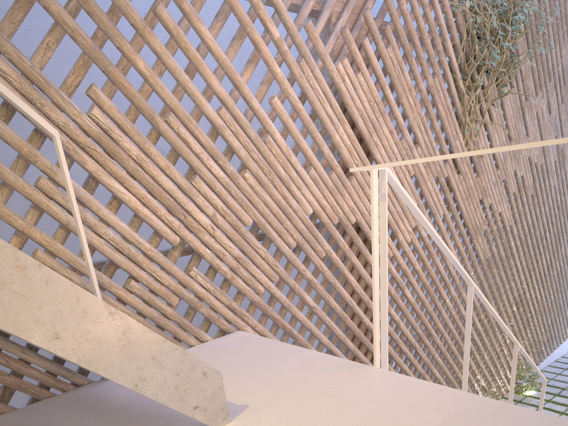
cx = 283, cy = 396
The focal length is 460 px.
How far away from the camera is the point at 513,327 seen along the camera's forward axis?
12.7 ft

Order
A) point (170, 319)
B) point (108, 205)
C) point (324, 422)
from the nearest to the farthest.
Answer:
point (324, 422) < point (108, 205) < point (170, 319)

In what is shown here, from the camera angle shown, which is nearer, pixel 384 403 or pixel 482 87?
pixel 384 403

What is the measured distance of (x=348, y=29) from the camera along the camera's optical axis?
174cm

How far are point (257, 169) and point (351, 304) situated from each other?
779mm

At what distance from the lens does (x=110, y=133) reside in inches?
47.8

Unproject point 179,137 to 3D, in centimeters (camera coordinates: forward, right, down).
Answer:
(137, -31, -78)

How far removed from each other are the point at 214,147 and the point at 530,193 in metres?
2.95

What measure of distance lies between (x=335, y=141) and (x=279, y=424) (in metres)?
1.40

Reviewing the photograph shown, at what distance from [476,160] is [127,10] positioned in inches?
87.2

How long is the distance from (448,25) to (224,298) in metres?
1.90

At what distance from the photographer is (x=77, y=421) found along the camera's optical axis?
1.08 metres

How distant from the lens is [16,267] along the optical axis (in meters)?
0.65

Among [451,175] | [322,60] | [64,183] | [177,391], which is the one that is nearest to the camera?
[177,391]

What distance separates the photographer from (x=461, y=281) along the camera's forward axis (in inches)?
120

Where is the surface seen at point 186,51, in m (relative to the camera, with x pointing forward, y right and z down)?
(1.31, -0.28, -0.99)

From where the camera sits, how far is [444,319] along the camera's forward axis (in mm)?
2901

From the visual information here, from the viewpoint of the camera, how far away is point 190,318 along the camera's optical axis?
1586 mm

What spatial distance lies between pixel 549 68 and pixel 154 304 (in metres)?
3.51

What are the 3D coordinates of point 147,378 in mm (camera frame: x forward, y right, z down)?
(830, -249, -33)

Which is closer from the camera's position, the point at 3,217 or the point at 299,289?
the point at 3,217

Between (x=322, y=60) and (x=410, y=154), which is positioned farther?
(x=410, y=154)

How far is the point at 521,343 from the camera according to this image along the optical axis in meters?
4.07
